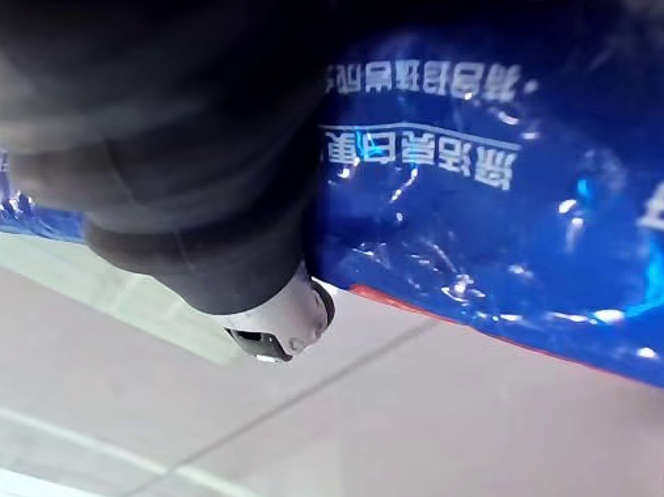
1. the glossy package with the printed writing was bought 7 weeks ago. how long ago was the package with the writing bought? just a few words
7 weeks ago
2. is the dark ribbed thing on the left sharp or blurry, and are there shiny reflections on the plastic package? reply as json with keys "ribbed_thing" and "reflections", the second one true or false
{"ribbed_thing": "blurry", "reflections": true}
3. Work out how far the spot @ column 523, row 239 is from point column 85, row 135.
approximately 7.1 cm
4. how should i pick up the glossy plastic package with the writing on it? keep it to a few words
grip gently, avoid tearing it
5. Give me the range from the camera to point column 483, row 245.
approximately 6.9 cm
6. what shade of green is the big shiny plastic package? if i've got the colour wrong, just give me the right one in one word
blue
